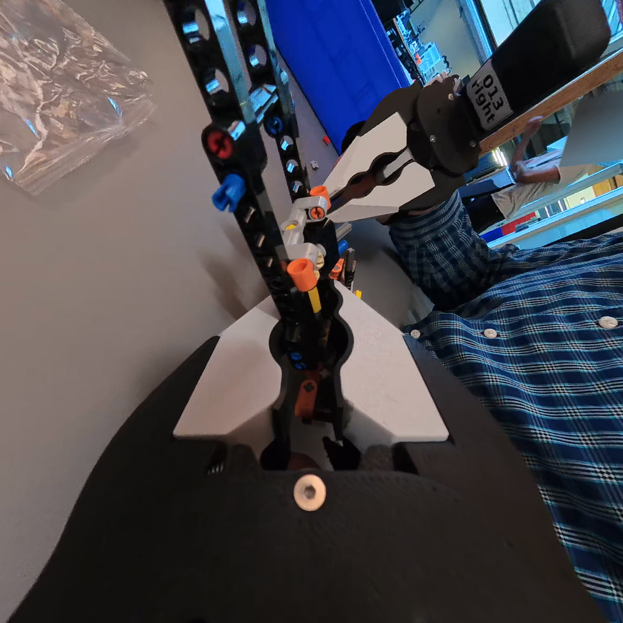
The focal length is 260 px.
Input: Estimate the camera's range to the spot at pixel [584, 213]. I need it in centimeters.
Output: 313.5 cm
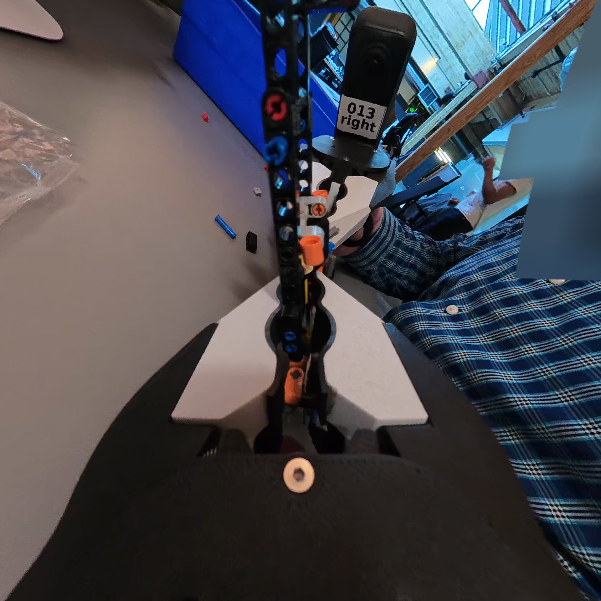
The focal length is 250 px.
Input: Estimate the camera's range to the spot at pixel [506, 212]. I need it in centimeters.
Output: 330.3 cm
